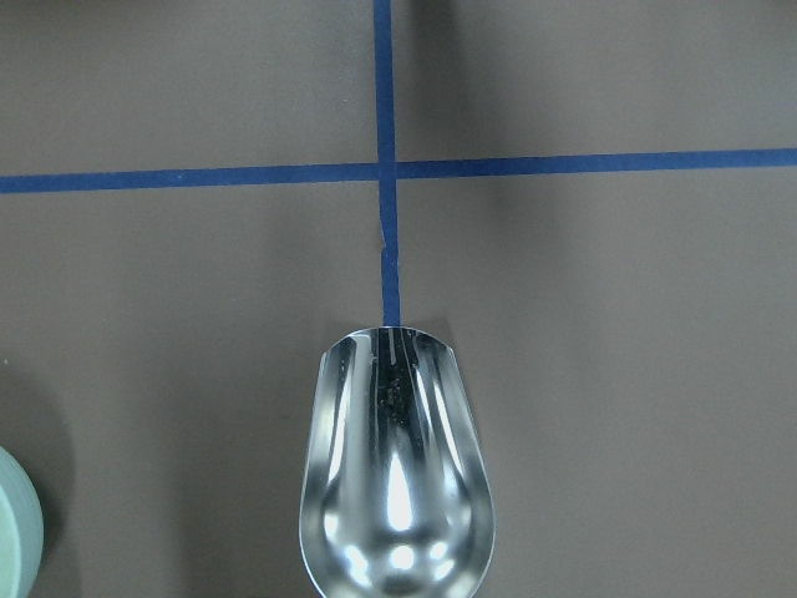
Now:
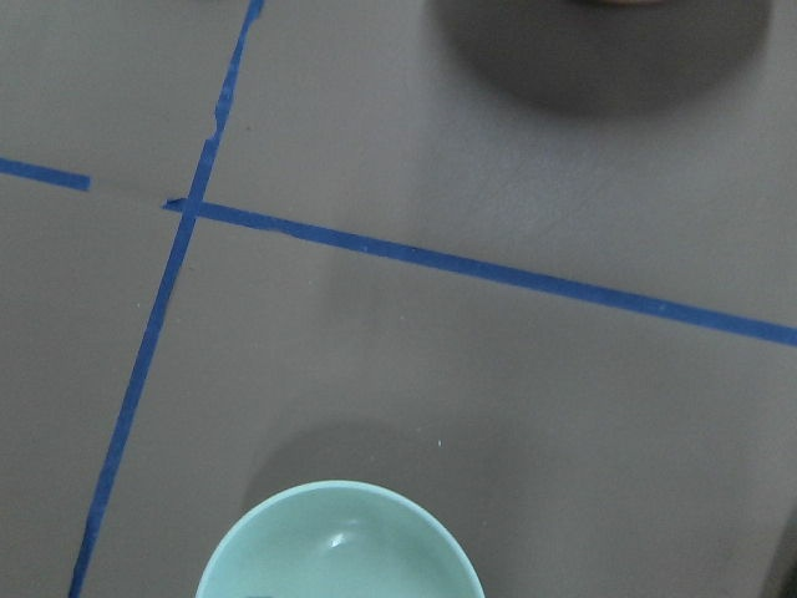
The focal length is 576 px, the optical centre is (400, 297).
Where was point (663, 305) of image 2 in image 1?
[178, 175]
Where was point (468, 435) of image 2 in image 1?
[28, 346]
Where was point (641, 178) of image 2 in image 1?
[134, 56]
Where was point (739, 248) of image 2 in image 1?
[236, 103]
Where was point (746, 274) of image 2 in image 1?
[247, 126]
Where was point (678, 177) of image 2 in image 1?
[167, 47]
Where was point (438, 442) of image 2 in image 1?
[2, 361]
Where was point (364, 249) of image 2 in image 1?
out of view
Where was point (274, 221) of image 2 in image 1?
out of view
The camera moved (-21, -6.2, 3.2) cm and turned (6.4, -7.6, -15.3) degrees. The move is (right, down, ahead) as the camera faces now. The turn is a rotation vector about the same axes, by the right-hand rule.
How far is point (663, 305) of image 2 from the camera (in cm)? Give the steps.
Match in image 1: (178, 175)
Lens distortion: small
Without the rotation = (178, 175) rotated by (-6.4, 7.6, 15.3) degrees = (294, 203)
Disparity in x = 294 − 663 = -369 px
Pixels from centre = 294 − 400 = -106 px
Depth = (focal length × move right − pixels from centre × move ahead) ÷ disparity = (576 × (-21) − (-106) × 3.2) ÷ (-369) = (-12096 − (-339.2)) ÷ (-369) = -11756.8 ÷ (-369) = 31.9 cm
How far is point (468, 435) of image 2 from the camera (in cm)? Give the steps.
Match in image 1: (28, 346)
Lens distortion: small
Without the rotation = (28, 346) rotated by (-6.4, 7.6, 15.3) degrees = (118, 321)
Disparity in x = 118 − 468 = -350 px
Pixels from centre = 118 − 400 = -282 px
Depth = (focal length × move right − pixels from centre × move ahead) ÷ disparity = (576 × (-21) − (-282) × 3.2) ÷ (-350) = (-12096 − (-902.4)) ÷ (-350) = -11193.6 ÷ (-350) = 32.0 cm
